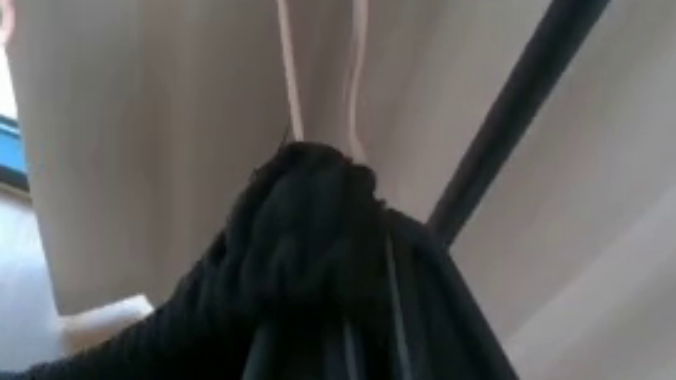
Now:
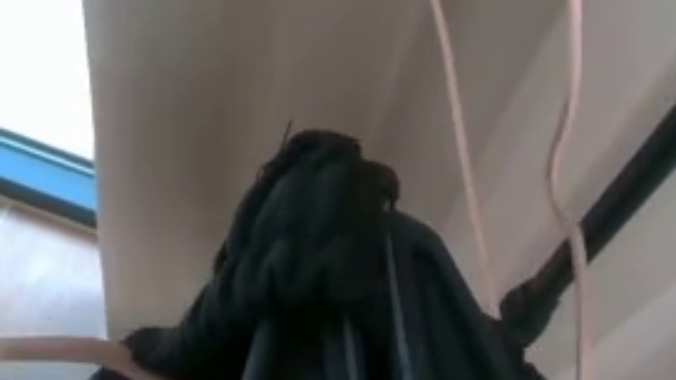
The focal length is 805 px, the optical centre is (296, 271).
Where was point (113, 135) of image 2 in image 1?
[36, 100]
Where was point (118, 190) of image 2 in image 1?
[48, 157]
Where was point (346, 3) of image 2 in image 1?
out of view
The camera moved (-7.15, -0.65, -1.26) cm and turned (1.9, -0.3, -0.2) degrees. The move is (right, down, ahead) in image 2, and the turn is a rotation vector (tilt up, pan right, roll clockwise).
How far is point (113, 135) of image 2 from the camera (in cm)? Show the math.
Same point in image 1: (36, 100)
Lens distortion: small
Corrected for the turn = (36, 100) rotated by (-1.9, 0.3, 0.2) degrees = (43, 127)
Parallax in x = 43 - 113 = -70 px
Pixels from centre = 43 - 296 = -253 px
Depth = (focal length * move right - pixels from centre * move ahead) / parallax = (805 * (-7.15) - (-253) * (-1.26)) / (-70) = (-5755.75 - 318.78) / (-70) = -6074.53 / (-70) = 86.8 cm
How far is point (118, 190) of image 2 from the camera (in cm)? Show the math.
Same point in image 1: (48, 157)
Lens distortion: small
Corrected for the turn = (48, 157) rotated by (-1.9, 0.3, 0.2) degrees = (54, 183)
Parallax in x = 54 - 118 = -64 px
Pixels from centre = 54 - 296 = -242 px
Depth = (focal length * move right - pixels from centre * move ahead) / parallax = (805 * (-7.15) - (-242) * (-1.26)) / (-64) = (-5755.75 - 304.92) / (-64) = -6060.67 / (-64) = 94.7 cm
